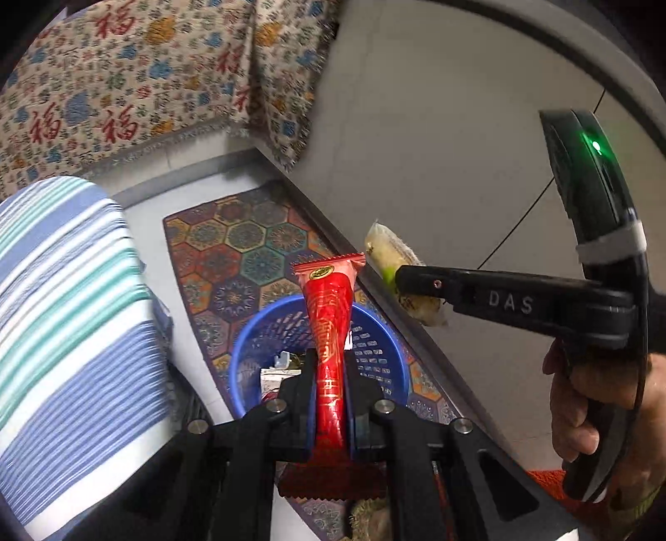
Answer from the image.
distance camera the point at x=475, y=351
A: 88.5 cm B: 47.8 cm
B
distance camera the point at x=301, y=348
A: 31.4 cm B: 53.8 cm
B
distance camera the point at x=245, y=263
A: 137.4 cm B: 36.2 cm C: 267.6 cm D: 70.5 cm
D
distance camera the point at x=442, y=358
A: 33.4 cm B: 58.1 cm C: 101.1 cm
B
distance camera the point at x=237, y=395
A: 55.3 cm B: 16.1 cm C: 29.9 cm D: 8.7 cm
C
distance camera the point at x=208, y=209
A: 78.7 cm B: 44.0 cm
A
